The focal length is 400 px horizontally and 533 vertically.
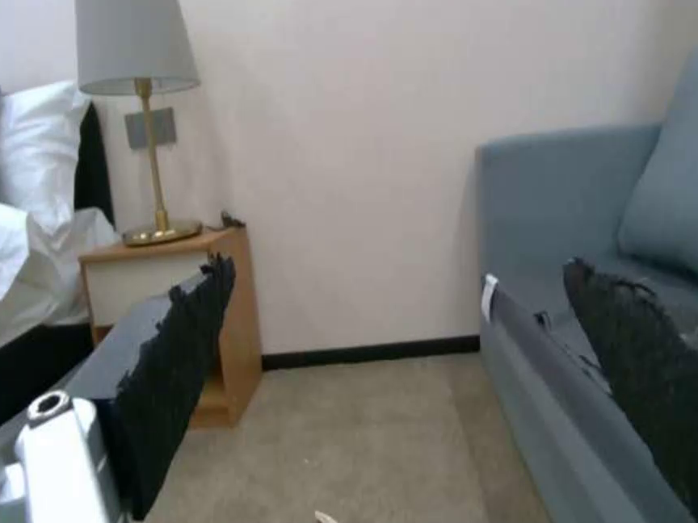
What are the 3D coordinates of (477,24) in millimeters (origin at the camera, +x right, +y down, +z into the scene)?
(424, -584, 1281)

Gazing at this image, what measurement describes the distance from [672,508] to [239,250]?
3.973 feet

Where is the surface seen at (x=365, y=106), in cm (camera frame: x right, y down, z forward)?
(5.9, -40.0, 135.5)

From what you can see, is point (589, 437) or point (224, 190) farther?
point (224, 190)

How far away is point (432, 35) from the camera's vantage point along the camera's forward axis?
1299 millimetres

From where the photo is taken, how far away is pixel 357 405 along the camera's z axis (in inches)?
48.22

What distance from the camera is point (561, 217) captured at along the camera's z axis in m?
1.175

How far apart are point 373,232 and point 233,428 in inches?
26.40

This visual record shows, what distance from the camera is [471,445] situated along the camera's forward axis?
100.6 cm

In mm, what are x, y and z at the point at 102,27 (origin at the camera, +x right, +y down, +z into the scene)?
(-649, -462, 1066)

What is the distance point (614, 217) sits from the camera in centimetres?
114.0

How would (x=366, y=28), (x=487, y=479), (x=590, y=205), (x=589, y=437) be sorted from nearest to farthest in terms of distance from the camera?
(x=589, y=437)
(x=487, y=479)
(x=590, y=205)
(x=366, y=28)

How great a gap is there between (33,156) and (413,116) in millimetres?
1184

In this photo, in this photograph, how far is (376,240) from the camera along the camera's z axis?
4.643ft

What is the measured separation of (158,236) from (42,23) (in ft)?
2.478

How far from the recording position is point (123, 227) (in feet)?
4.849

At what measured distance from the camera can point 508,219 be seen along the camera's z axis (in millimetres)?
1214

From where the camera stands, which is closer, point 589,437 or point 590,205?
point 589,437

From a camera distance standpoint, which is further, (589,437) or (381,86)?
(381,86)

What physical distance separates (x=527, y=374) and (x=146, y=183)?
1.342 metres

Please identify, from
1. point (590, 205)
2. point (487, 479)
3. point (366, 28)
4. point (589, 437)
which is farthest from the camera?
point (366, 28)

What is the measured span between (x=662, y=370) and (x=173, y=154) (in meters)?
1.559

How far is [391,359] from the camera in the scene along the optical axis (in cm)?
146.4
